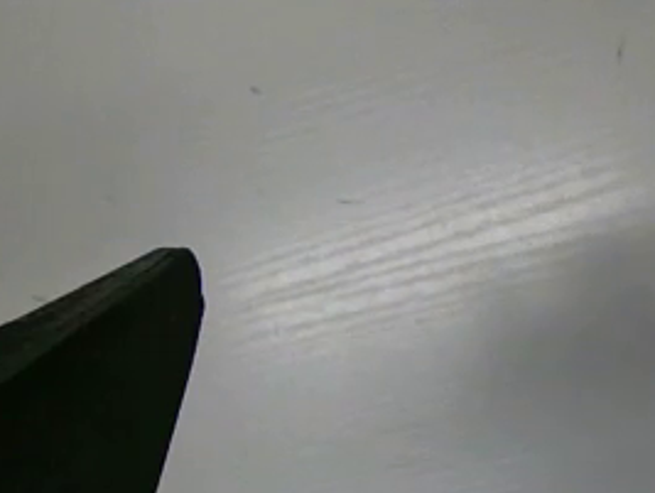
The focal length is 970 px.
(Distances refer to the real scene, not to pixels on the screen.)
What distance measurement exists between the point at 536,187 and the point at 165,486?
7.09 inches

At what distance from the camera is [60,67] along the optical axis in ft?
1.315

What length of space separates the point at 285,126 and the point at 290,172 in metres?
0.018

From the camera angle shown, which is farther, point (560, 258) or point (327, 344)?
point (327, 344)

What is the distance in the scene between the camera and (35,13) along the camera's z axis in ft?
1.326

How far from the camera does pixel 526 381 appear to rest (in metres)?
0.351

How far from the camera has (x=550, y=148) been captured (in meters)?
0.349

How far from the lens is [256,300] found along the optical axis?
378 millimetres

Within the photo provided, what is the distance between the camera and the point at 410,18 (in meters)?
0.364

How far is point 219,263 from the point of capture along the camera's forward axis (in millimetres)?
382

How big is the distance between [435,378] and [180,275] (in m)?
0.222

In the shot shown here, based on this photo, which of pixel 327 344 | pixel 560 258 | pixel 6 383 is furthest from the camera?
pixel 327 344

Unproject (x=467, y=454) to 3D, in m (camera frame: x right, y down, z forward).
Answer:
(0.052, 0.076, 0.357)

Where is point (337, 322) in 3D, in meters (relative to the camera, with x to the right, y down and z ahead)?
(0.005, 0.028, 0.370)

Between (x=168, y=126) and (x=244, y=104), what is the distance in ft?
0.104

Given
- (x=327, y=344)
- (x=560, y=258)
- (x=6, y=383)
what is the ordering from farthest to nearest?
(x=327, y=344) → (x=560, y=258) → (x=6, y=383)

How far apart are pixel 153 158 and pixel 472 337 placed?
5.60 inches

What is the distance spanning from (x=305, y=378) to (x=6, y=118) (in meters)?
0.160

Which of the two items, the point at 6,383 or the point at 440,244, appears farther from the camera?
the point at 440,244

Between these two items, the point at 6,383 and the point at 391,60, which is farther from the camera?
the point at 391,60

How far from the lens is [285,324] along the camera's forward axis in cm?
37.5

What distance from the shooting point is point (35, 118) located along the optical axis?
403mm

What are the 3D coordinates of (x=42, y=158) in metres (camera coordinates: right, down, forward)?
(-0.110, -0.036, 0.402)
